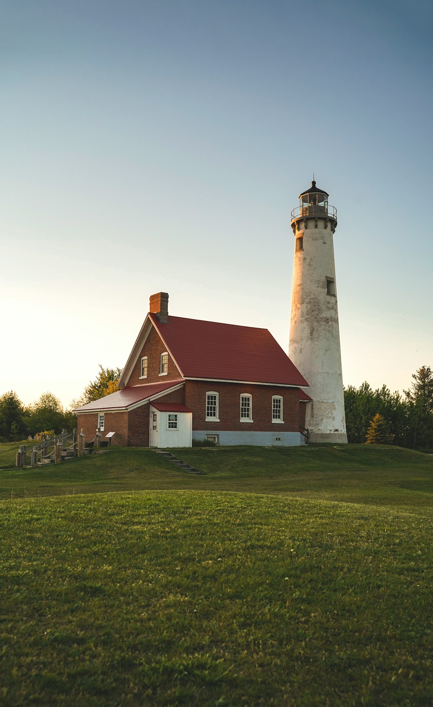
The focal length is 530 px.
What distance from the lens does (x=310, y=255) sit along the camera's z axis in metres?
43.3

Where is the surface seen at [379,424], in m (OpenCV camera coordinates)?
(17.70, 7.73, 57.56)

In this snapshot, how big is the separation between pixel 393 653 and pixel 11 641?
149 inches

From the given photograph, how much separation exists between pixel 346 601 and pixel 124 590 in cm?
271

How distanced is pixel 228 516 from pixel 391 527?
3.12 meters

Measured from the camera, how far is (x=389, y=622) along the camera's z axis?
5.97 metres

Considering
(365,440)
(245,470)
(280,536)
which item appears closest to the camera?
(280,536)

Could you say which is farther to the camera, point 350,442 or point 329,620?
point 350,442

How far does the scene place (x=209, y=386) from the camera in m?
35.8

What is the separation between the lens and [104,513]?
34.4 feet

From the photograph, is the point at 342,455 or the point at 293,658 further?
the point at 342,455

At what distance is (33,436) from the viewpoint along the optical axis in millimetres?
61094

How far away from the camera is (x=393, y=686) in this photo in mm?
4727

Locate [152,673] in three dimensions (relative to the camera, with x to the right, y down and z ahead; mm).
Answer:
(-576, 2865, 4742)

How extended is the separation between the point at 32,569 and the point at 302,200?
42.0m

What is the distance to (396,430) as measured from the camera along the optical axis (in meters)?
63.9

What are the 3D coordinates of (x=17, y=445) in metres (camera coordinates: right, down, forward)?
(-18.28, 8.47, 48.75)

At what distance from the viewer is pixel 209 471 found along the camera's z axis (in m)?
27.0

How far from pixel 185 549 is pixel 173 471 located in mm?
18186

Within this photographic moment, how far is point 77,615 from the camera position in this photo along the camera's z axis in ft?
19.2

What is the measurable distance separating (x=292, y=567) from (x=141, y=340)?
33.8 meters

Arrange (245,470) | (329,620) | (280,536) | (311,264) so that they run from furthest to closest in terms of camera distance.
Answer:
(311,264), (245,470), (280,536), (329,620)

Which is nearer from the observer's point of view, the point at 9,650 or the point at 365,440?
the point at 9,650
